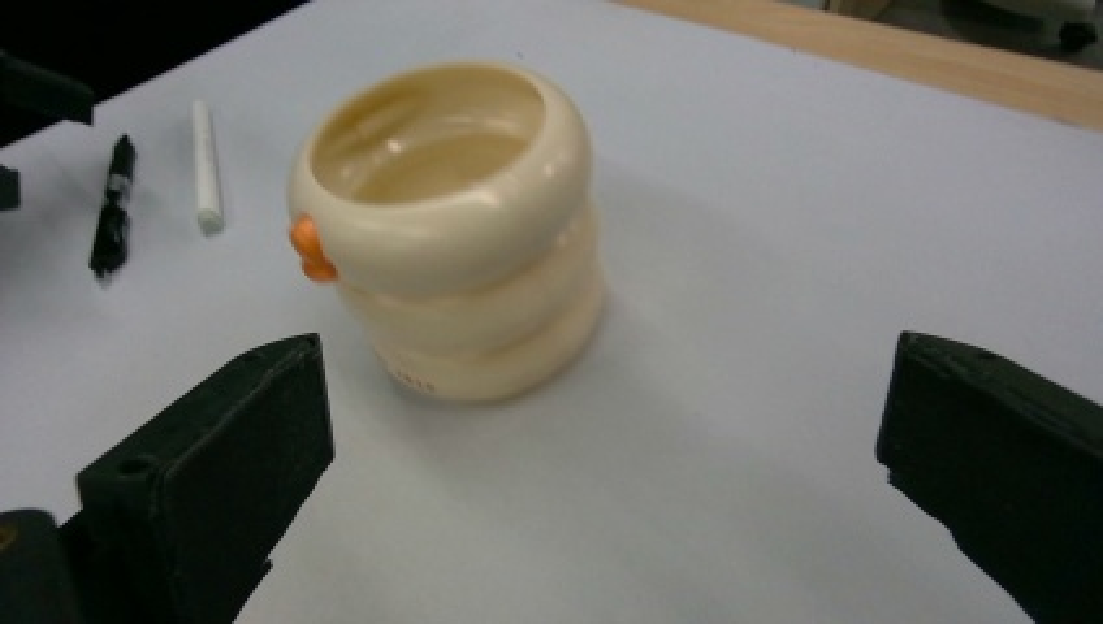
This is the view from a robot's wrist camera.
compared to the white marker @ column 209, row 201, the cream holder @ column 446, row 214 is more to the right in this shot.
Pushing the cream holder @ column 446, row 214 to the white marker @ column 209, row 201 moves it, in depth from the camera, farther
